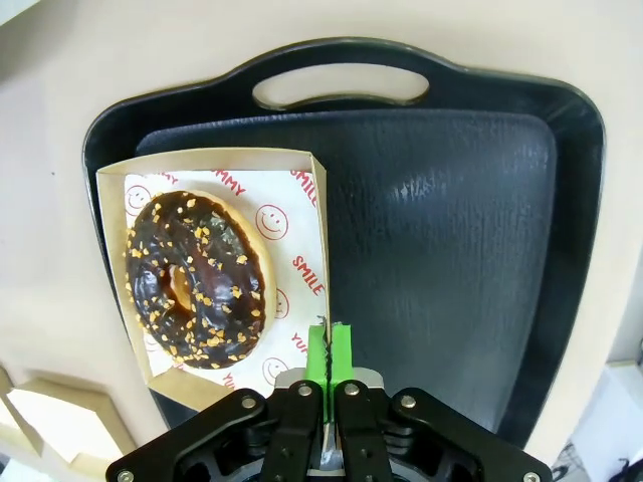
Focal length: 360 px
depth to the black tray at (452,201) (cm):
19.2
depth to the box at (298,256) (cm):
16.7
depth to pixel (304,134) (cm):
18.3
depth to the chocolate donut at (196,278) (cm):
16.8
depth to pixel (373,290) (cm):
21.5
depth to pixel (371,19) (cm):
16.3
